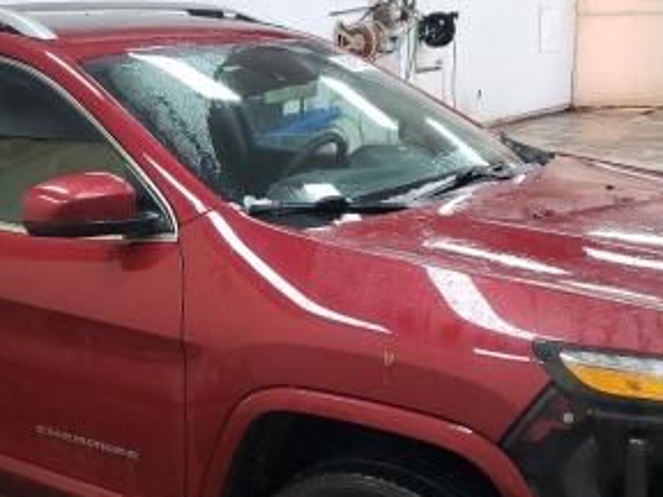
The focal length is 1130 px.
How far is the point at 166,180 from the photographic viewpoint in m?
2.53

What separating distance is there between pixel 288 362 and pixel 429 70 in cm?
1040

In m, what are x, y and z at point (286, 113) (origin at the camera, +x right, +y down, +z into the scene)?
(-0.12, -0.35, 2.97)

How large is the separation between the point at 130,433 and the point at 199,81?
931mm

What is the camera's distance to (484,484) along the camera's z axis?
2.17 m

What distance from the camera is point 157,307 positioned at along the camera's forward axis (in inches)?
96.2

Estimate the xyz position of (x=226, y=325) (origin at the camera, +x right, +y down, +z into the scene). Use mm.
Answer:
(-219, 162, 2337)

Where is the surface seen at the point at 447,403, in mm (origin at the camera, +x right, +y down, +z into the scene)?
(215, 289, 2083)

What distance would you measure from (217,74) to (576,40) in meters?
13.6

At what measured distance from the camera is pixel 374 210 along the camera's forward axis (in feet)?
8.67

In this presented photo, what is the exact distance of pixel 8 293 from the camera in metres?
2.67

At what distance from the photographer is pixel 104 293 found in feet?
8.27

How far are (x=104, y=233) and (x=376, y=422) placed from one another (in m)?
0.76

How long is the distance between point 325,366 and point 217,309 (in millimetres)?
293

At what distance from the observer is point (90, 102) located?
2.68m

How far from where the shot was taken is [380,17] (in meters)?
11.1

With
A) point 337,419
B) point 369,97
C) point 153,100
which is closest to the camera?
point 337,419

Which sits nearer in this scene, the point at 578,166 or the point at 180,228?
the point at 180,228

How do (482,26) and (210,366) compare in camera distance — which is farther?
(482,26)

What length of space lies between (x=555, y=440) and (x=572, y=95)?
14506 millimetres

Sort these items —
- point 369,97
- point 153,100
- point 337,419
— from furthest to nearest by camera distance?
point 369,97
point 153,100
point 337,419

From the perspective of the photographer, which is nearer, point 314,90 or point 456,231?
point 456,231

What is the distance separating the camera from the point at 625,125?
1362cm
